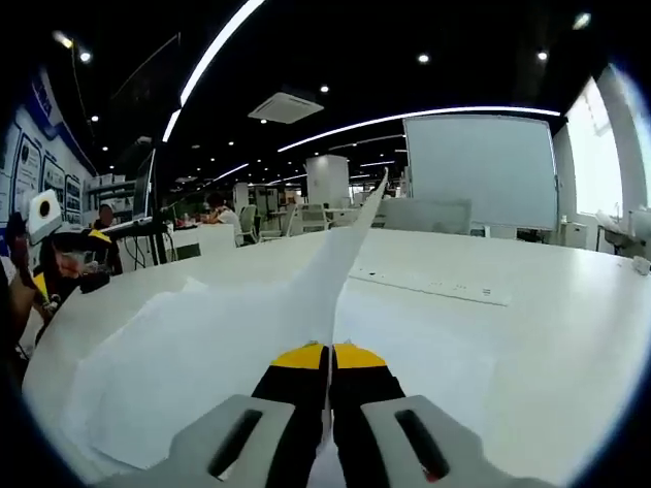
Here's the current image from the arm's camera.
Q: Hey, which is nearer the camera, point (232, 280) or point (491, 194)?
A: That's point (232, 280).
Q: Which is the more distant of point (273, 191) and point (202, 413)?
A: Point (273, 191), I'd say.
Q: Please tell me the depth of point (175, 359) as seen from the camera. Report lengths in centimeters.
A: Depth: 14.7cm.
